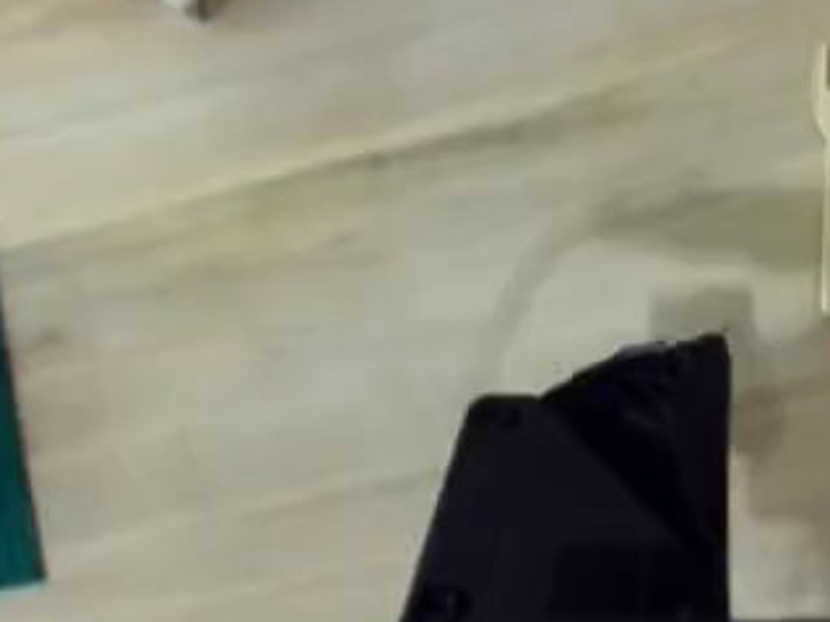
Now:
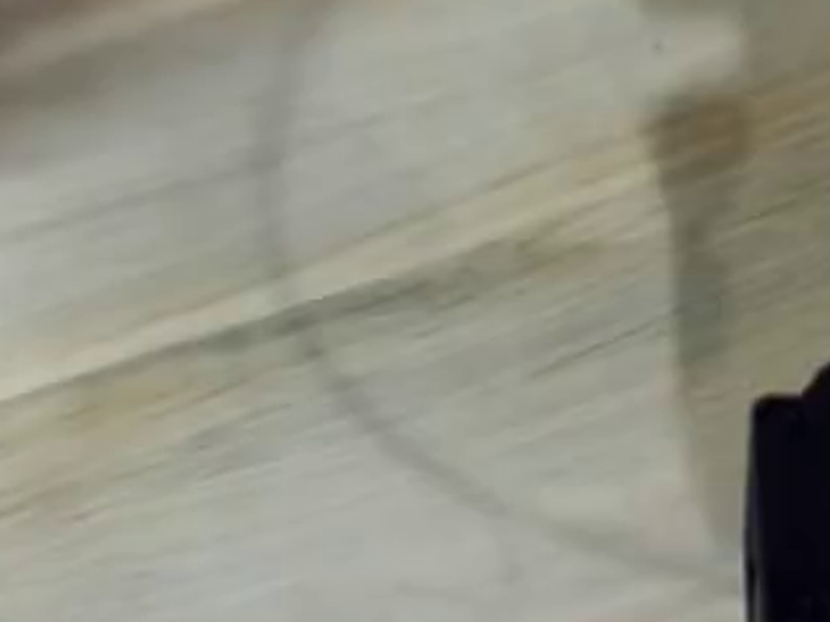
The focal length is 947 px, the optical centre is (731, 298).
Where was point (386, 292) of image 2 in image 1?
[492, 134]
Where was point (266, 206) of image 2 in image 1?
[418, 65]
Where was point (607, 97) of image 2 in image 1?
out of view
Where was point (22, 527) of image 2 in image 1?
[194, 299]
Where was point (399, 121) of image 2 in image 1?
[520, 9]
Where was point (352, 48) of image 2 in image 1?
out of view
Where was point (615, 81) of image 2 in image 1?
out of view
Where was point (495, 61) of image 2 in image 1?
out of view
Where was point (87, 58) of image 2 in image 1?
out of view
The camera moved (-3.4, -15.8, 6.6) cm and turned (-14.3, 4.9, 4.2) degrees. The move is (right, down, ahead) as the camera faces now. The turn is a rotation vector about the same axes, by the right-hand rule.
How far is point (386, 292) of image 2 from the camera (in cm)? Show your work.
Same point in image 1: (492, 134)
Lens distortion: small
With the camera's turn undone = (492, 134) rotated by (14.3, -4.9, -4.2) degrees = (359, -111)
Disparity in y = -111 - 292 = -403 px
Pixels from centre = -111 - 298 = -409 px
Depth = (focal length * move down - pixels from centre * move ahead) / disparity = (947 * (-15.8) - (-409) * 6.6) / (-403) = (-14962.6 - (-2699.4)) / (-403) = -12263.2 / (-403) = 30.4 cm
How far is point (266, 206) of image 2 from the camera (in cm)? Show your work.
Same point in image 1: (418, 65)
Lens distortion: small
With the camera's turn undone = (418, 65) rotated by (14.3, -4.9, -4.2) degrees = (260, -191)
Disparity in y = -191 - 206 = -397 px
Pixels from centre = -191 - 298 = -489 px
Depth = (focal length * move down - pixels from centre * move ahead) / disparity = (947 * (-15.8) - (-489) * 6.6) / (-397) = (-14962.6 - (-3227.4)) / (-397) = -11735.2 / (-397) = 29.6 cm
